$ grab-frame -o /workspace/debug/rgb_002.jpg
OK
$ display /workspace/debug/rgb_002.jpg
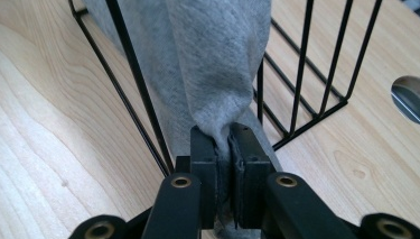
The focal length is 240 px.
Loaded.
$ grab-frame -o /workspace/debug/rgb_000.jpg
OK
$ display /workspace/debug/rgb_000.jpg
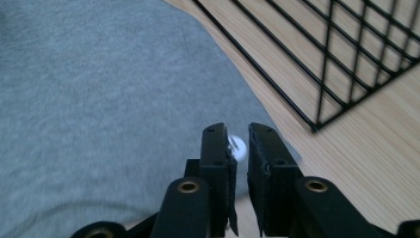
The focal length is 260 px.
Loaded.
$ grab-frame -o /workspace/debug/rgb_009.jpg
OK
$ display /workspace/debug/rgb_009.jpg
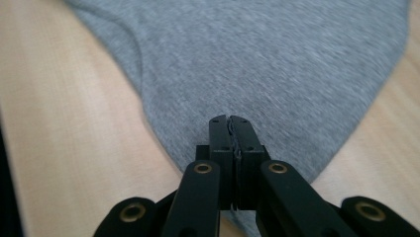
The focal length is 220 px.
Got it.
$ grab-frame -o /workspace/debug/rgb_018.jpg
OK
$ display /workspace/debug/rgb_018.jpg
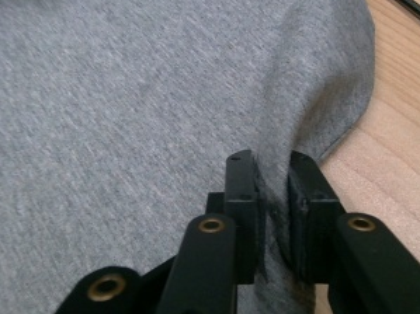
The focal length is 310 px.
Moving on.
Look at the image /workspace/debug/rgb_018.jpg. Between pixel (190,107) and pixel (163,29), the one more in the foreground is pixel (190,107).
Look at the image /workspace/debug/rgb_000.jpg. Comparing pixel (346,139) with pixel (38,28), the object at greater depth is pixel (38,28).
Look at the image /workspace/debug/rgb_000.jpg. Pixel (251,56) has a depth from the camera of 20.4 cm.
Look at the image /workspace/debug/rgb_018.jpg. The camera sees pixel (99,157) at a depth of 11.0 cm.
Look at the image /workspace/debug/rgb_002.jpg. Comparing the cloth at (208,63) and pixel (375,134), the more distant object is pixel (375,134).
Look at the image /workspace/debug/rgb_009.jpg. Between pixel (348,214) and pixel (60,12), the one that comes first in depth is pixel (348,214).
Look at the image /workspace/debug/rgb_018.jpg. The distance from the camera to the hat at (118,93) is 12.5 cm.
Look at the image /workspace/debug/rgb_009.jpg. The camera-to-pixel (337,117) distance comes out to 16.7 cm.
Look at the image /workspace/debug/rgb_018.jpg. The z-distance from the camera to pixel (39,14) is 16.4 cm.
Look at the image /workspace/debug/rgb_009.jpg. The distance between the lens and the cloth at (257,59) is 18.2 cm.
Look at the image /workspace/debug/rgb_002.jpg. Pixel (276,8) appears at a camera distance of 24.8 cm.
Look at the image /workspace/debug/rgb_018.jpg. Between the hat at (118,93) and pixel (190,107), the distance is 3.2 cm.
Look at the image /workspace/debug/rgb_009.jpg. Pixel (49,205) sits 14.7 cm from the camera.
